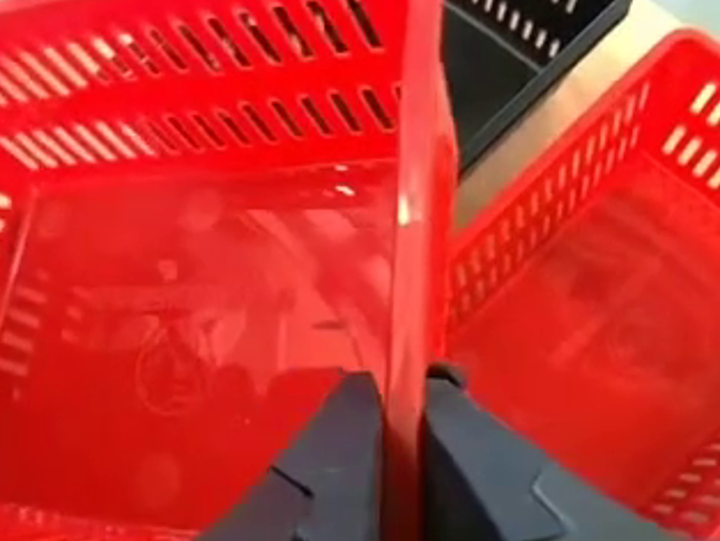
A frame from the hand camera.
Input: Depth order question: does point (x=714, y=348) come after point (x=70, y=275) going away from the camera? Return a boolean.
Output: True
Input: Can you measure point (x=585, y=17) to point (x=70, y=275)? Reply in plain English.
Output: In the real scene, point (x=585, y=17) and point (x=70, y=275) are separated by 20.5 cm, point to point.
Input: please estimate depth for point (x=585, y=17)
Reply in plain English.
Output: From the viewpoint of this photo, point (x=585, y=17) is 28.0 cm away.
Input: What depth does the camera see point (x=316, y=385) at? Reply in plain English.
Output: Point (x=316, y=385) has a depth from the camera of 16.3 cm.
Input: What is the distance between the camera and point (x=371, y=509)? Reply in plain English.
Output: The distance from the camera to point (x=371, y=509) is 6.6 cm.
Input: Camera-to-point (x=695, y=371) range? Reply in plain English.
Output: Point (x=695, y=371) has a depth from the camera of 27.5 cm.
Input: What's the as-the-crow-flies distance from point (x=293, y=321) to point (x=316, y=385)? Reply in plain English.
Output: The Euclidean distance from point (x=293, y=321) to point (x=316, y=385) measures 1.6 cm.
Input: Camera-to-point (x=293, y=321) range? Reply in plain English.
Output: The estimated depth of point (x=293, y=321) from the camera is 16.9 cm.
